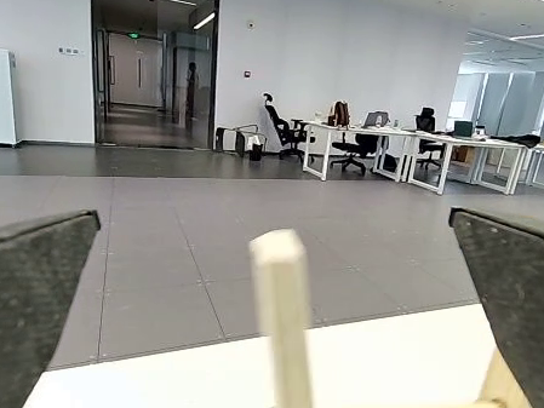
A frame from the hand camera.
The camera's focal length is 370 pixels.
More than 0.2 m between the camera and point (487, 243)? Return a boolean.
false
What's the camera depth reading for point (6, 386)? Measure in m.
0.077 m
how far is point (6, 386) from point (74, 285) in real life
Measure in m.
0.027 m
does point (504, 296) sit further than 0.2 m away from the lens
Return a boolean.
false
Compare point (165, 302) with point (28, 386): which one is closer to the camera?
point (28, 386)
Checking: how far is point (74, 237) from my camera right now? Measure in m.
0.098 m
Estimate depth: point (74, 285). Measure in m.
0.099 m
